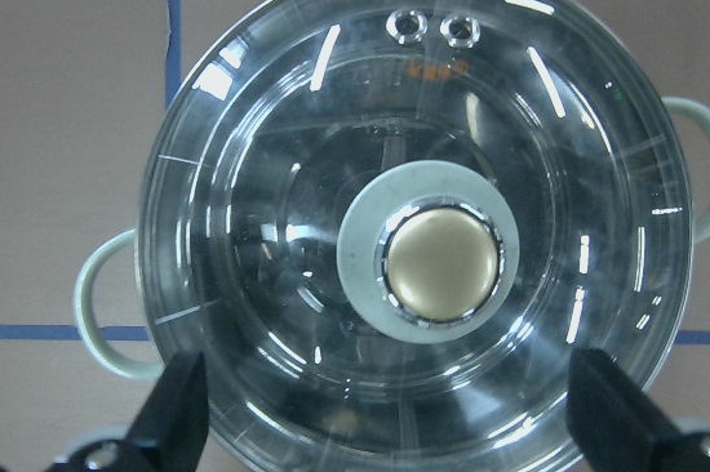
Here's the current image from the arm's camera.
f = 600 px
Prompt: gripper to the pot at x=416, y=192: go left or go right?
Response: right

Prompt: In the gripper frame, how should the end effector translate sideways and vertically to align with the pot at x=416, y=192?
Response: 0.013 m to the right, then 0.037 m up

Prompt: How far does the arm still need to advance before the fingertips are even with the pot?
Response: around 0.065 m

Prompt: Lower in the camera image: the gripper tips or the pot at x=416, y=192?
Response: the gripper tips

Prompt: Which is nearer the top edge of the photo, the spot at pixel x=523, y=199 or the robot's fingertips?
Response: the spot at pixel x=523, y=199

